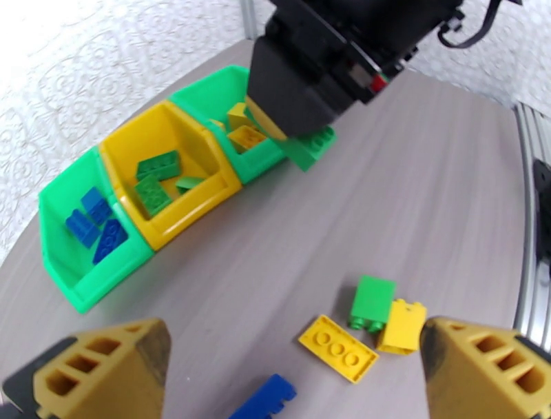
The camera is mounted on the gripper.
Input: Would the test x > width / 2 evaluate to true for the yellow bin seen at (161,129)?
Output: no
Input: Is the horizontal gap from the small green brick seen at (150,191) to the left edge bigger than half the image width?
Output: no
Input: If the photo is trimmed a little at a time from the bottom, which of the blue lego seen at (266,402) or the bigger blue brick seen at (113,234) gets cut off first?
Output: the blue lego
Input: With a depth crop keeping only points farther than some threshold, which of the blue lego seen at (266,402) or the bigger blue brick seen at (113,234) could be kept while the other is removed?
Output: the bigger blue brick
Input: Sweeping the blue lego seen at (266,402) away from the bigger blue brick seen at (113,234) means moving it which way in the image, right or left?
Output: right
Input: Claim one: the blue lego seen at (266,402) sits left of the small green brick seen at (150,191). Claim two: the blue lego seen at (266,402) sits right of the small green brick seen at (150,191). Which claim is true, the second claim or the first claim?
Output: the second claim
